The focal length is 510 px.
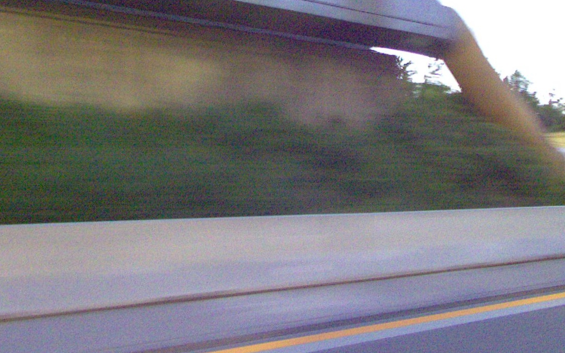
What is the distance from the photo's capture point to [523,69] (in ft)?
201

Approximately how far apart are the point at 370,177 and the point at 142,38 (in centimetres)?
587

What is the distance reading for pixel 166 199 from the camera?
8234 millimetres

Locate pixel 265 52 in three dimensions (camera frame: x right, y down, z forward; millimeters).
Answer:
(-394, -2965, 12760)

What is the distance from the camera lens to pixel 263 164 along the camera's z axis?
9.61m

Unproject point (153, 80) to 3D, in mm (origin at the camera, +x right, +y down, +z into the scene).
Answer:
(-2831, -2060, 11671)

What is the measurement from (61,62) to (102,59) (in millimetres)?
790

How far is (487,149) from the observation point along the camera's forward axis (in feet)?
39.7

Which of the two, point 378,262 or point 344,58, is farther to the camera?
point 344,58

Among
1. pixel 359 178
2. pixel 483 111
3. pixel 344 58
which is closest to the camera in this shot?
pixel 359 178

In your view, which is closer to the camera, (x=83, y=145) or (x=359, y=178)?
(x=83, y=145)

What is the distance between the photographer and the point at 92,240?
5318 millimetres

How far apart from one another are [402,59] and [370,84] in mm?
1427

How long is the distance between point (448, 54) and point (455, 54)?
0.21 meters

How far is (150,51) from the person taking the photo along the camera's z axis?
11.6 meters

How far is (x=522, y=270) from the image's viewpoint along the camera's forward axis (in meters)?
6.94

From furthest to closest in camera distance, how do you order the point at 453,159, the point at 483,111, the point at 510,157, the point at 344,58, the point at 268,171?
the point at 483,111 > the point at 344,58 > the point at 510,157 > the point at 453,159 > the point at 268,171

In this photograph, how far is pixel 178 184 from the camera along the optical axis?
27.7 feet

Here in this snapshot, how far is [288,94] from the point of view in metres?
13.0

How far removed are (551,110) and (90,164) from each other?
6405 cm

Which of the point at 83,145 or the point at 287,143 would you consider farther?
the point at 287,143

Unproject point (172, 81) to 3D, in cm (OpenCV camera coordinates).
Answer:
(-246, -206, 1181)

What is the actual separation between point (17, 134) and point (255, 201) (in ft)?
13.0
